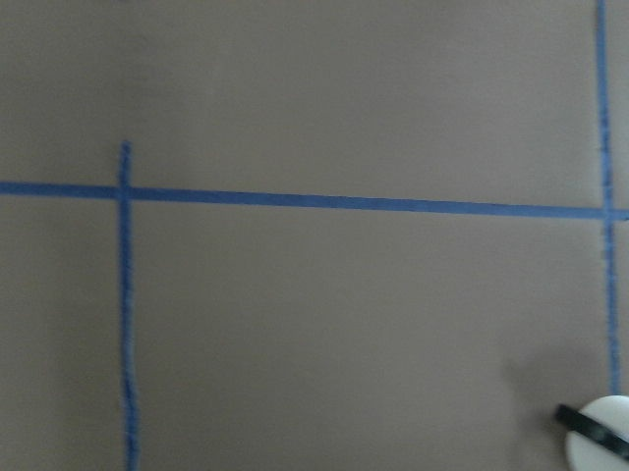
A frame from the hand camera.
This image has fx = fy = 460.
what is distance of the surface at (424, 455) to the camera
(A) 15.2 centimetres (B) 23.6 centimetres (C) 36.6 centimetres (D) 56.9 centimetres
(C) 36.6 centimetres
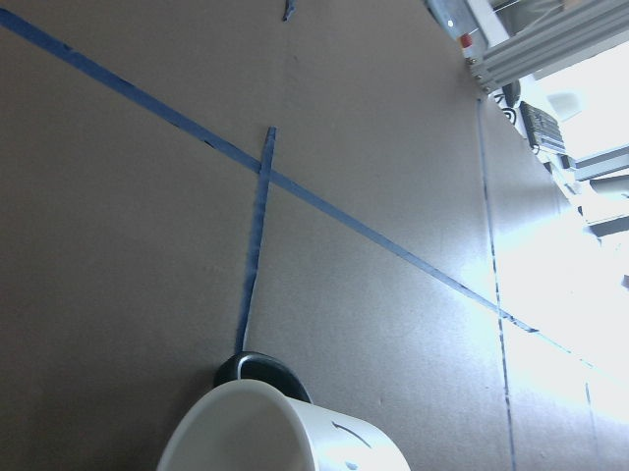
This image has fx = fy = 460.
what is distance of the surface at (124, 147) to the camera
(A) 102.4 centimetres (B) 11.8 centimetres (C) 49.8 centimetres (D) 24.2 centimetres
(D) 24.2 centimetres
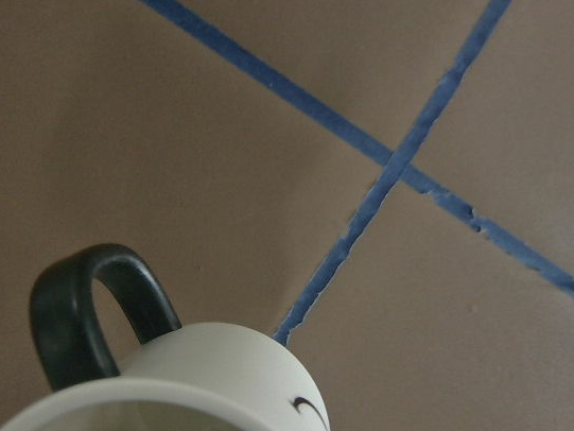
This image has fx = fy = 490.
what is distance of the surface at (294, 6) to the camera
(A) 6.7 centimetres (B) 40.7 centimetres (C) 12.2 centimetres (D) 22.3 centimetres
(D) 22.3 centimetres
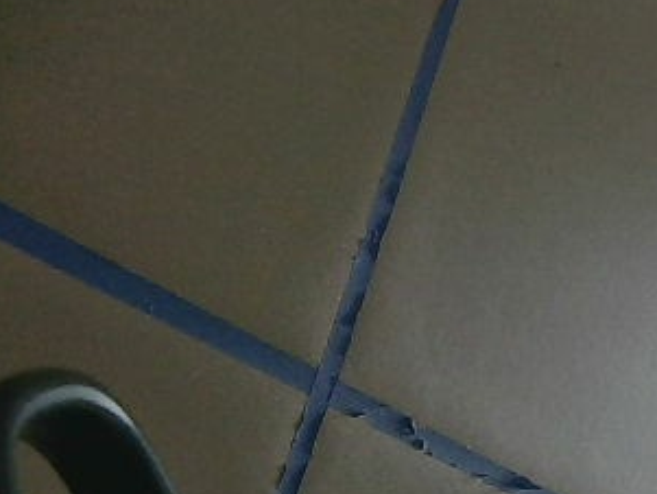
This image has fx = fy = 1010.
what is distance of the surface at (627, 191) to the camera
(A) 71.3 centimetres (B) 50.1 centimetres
(B) 50.1 centimetres
